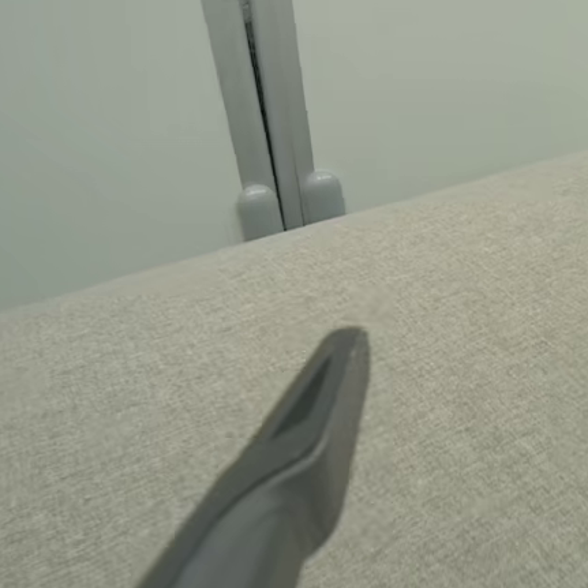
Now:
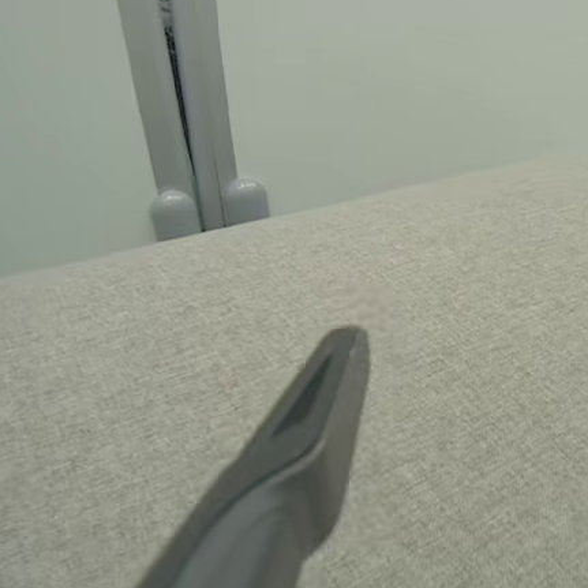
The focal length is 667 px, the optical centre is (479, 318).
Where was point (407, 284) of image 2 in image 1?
[503, 271]
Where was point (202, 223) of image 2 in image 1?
[282, 217]
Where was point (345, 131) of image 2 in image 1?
[413, 121]
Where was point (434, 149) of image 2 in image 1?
[498, 135]
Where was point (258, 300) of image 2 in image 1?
[369, 290]
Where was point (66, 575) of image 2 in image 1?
hidden
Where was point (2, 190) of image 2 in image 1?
[101, 190]
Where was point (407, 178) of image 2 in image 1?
[472, 164]
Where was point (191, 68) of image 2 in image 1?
[269, 68]
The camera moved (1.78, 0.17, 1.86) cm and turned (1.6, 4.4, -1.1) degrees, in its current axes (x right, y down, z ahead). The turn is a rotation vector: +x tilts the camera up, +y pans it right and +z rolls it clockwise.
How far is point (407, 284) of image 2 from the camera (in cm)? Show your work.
In image 1: (503, 271)
Lens distortion: small
Without the rotation = (503, 271) rotated by (-1.6, -4.4, 1.1) degrees = (452, 290)
Shift in x = 452 - 407 = 45 px
Pixels from centre = 452 - 479 = -27 px
Depth = (focal length × move right - pixels from centre × move ahead) / shift = (667 × 1.78 - (-27) × 1.86) / 45 = (1187.26 - (-50.22)) / 45 = 1237.48 / 45 = 27.5 cm
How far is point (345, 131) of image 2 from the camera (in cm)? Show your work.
In image 1: (413, 121)
Lens distortion: small
Without the rotation = (413, 121) rotated by (-1.6, -4.4, 1.1) degrees = (365, 137)
Shift in x = 365 - 345 = 20 px
Pixels from centre = 365 - 479 = -114 px
Depth = (focal length × move right - pixels from centre × move ahead) / shift = (667 × 1.78 - (-114) × 1.86) / 20 = (1187.26 - (-212.04)) / 20 = 1399.3 / 20 = 70.0 cm
